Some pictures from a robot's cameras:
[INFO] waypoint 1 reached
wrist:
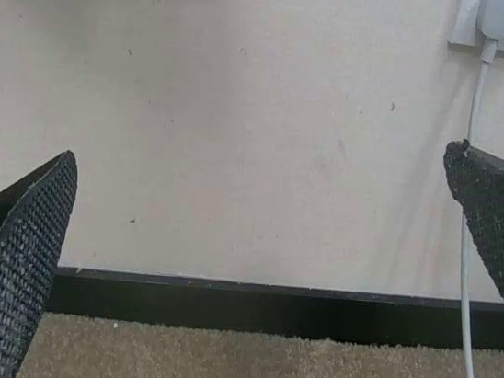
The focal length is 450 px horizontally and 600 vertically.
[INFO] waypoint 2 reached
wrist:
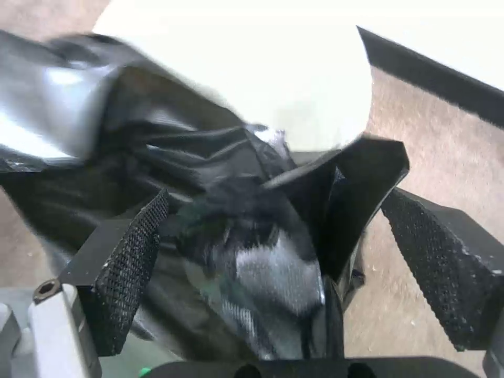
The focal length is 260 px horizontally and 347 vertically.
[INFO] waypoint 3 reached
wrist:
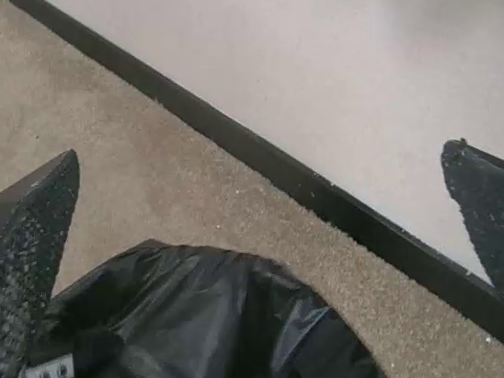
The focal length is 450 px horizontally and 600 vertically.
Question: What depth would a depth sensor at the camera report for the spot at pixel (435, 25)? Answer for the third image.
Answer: around 485 millimeters

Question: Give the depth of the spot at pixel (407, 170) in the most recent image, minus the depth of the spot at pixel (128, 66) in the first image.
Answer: 146 millimeters

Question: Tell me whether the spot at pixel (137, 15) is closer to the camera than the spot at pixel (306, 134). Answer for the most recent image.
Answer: no

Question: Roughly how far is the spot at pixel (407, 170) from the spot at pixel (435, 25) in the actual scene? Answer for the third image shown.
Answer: around 157 millimeters

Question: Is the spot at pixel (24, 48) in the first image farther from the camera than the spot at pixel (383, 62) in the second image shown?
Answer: no

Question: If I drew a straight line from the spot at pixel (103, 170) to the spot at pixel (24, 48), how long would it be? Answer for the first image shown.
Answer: around 128 millimeters

